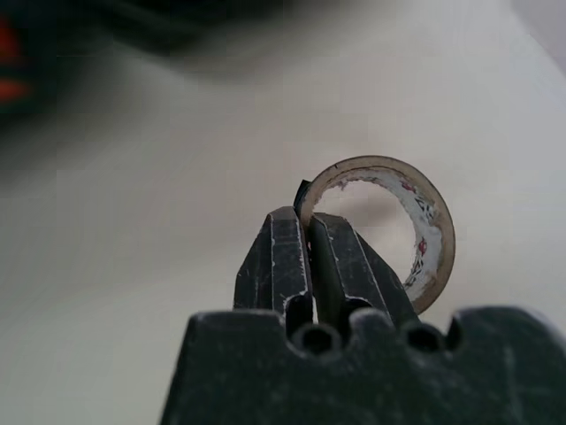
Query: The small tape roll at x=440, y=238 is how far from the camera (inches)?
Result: Around 4 inches.
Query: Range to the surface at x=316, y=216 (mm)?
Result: Around 94 millimetres.
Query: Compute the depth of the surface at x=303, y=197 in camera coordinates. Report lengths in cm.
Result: Around 10 centimetres.
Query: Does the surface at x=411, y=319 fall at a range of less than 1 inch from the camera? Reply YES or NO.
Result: NO.
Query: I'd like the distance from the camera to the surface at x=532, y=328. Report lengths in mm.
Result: Around 58 millimetres.
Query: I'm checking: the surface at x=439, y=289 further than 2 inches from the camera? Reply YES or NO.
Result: YES.
